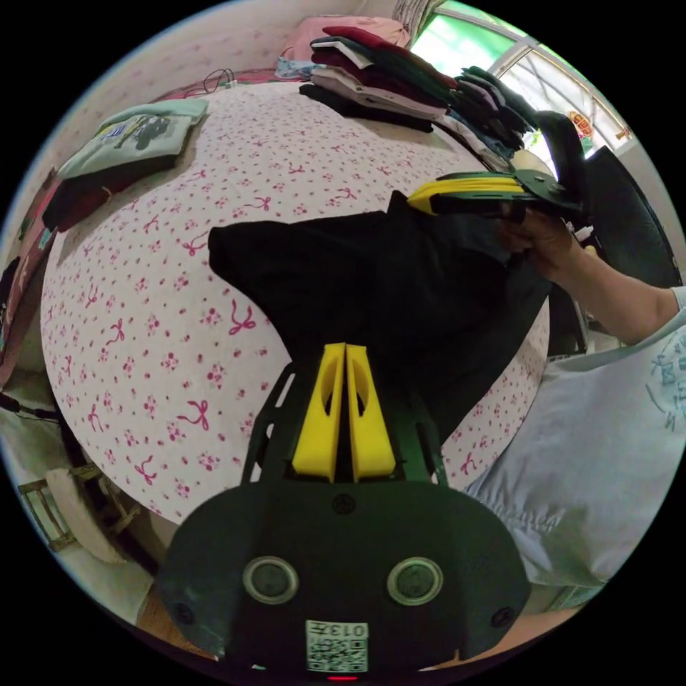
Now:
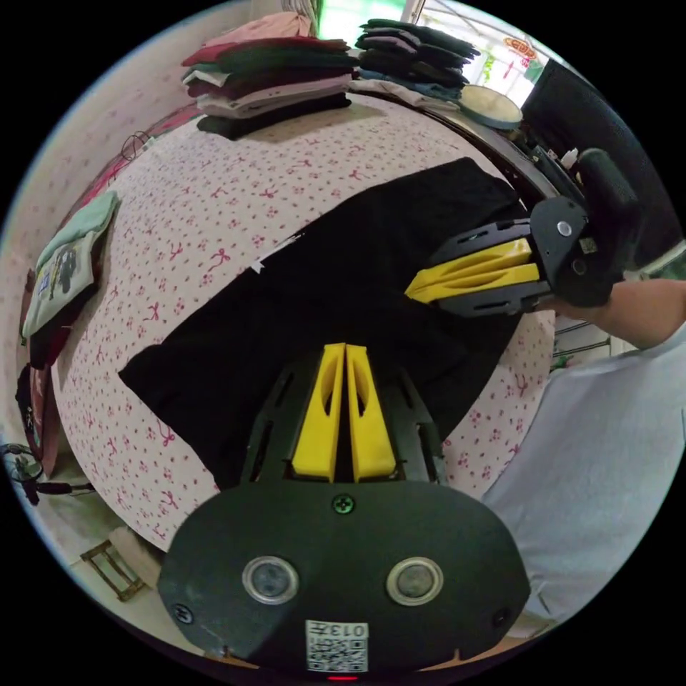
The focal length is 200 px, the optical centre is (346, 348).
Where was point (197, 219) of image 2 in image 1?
[319, 157]
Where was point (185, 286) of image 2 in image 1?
[308, 198]
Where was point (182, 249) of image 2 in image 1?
[304, 171]
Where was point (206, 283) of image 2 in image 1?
[333, 205]
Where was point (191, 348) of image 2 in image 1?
[326, 241]
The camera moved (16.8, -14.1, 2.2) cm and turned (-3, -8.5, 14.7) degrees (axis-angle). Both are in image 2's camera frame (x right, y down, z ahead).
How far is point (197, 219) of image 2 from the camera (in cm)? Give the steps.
Same point in image 1: (319, 157)
Lens distortion: too large to triangulate
Depth by eye ≈ 26.6 cm
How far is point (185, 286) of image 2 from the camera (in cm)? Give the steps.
Same point in image 1: (308, 198)
Lens distortion: too large to triangulate
Depth by eye ≈ 24.4 cm
